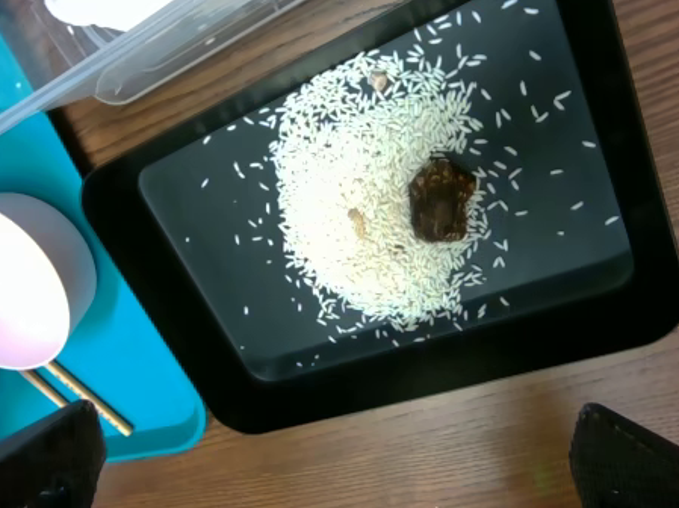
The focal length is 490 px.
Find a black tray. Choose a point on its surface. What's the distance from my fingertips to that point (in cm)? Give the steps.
Where the fingertips would meet: pixel (333, 429), depth ≈ 9.5 cm
Black tray: pixel (589, 283), depth ≈ 26.6 cm
Forward = object depth - fingertip depth = 26.6 - 9.5 = 17.1 cm
Right of the fingertips ≈ 13.9 cm
Down from the fingertips ≈ -1.6 cm
Distance = sqrt(forward^2 + right^2 + down^2) = sqrt(17.1^2 + 13.9^2 + (-1.6)^2) = 22.1 cm
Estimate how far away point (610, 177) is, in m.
0.242
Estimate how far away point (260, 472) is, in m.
0.387
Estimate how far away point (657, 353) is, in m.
0.275
